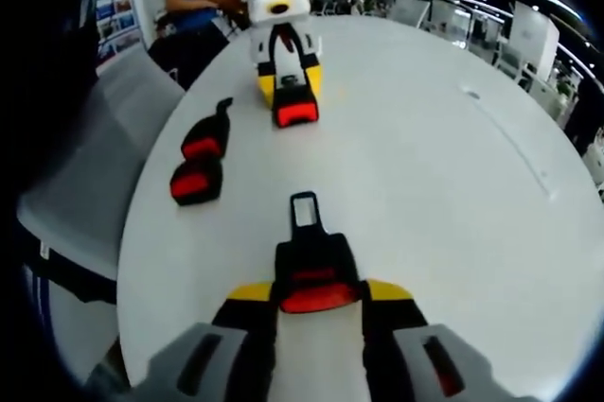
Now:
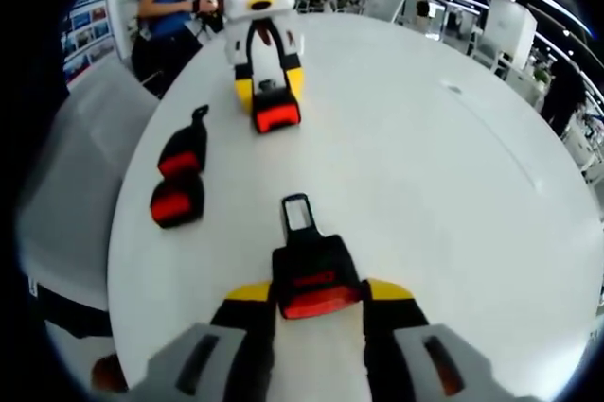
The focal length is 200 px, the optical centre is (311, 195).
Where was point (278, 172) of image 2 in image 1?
[294, 162]
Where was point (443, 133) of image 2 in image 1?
[456, 138]
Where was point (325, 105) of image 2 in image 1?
[343, 104]
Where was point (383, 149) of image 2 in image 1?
[395, 148]
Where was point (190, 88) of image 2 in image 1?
[216, 81]
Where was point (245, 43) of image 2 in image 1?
[268, 45]
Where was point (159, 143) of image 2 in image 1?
[183, 129]
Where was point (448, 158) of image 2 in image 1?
[459, 161]
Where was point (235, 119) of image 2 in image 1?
[257, 112]
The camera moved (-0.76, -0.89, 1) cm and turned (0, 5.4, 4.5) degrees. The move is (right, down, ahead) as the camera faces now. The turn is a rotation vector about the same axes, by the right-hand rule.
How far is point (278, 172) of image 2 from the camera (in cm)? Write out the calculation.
Match in image 1: (294, 162)
Lens distortion: small
With the camera's turn undone = (294, 162) rotated by (0, -5.4, -4.5) degrees = (272, 164)
Shift in y = 164 − 172 = -8 px, too small to triangulate
Depth ≈ 18.2 cm
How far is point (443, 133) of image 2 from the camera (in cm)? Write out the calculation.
Match in image 1: (456, 138)
Lens distortion: too large to triangulate
Depth ≈ 20.8 cm
